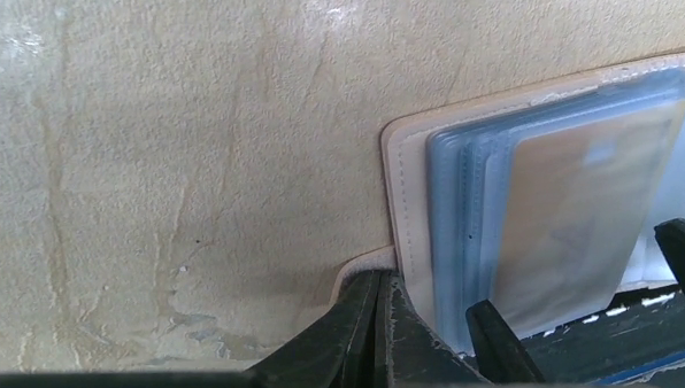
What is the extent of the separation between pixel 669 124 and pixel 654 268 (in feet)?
0.230

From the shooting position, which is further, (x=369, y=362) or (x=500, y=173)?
(x=500, y=173)

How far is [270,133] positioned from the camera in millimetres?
110

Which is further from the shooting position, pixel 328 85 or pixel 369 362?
pixel 328 85

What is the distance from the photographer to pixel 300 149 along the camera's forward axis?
11.4 centimetres

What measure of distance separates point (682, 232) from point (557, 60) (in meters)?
0.074

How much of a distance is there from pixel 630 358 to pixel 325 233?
7.68 inches

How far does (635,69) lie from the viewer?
12.2cm

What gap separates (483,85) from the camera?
115 millimetres

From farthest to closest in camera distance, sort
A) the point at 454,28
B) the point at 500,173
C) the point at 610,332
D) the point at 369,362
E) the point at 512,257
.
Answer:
1. the point at 610,332
2. the point at 512,257
3. the point at 500,173
4. the point at 454,28
5. the point at 369,362

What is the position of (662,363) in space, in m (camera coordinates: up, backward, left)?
(-0.091, -0.243, -0.171)

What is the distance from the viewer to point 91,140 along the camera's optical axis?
4.01 inches

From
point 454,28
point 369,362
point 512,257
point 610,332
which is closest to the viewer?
point 369,362

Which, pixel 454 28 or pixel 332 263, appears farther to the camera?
pixel 332 263

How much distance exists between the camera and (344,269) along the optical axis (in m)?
0.143

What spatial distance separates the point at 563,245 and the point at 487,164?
48mm

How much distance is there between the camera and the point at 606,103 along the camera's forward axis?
12.2 centimetres

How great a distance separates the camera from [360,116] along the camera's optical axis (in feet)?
0.369

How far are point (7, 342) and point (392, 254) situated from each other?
98mm

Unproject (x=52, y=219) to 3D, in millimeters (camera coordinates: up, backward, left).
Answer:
(-5, -111, 60)

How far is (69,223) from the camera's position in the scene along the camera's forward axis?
11.2cm

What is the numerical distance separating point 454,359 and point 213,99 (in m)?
0.068

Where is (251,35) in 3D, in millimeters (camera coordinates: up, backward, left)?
(30, -96, 17)
